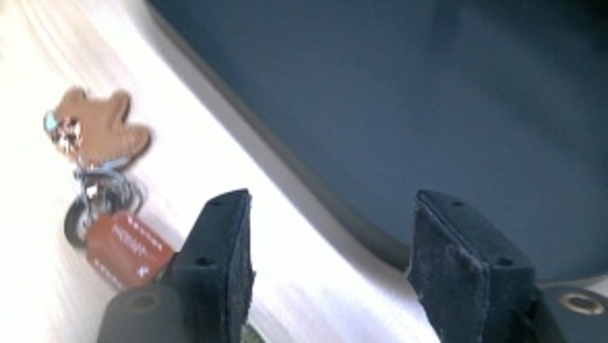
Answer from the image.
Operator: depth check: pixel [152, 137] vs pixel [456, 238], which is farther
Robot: Pixel [152, 137].
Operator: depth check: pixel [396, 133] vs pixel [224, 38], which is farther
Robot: Pixel [224, 38].
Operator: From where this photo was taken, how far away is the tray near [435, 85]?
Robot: 199 millimetres.
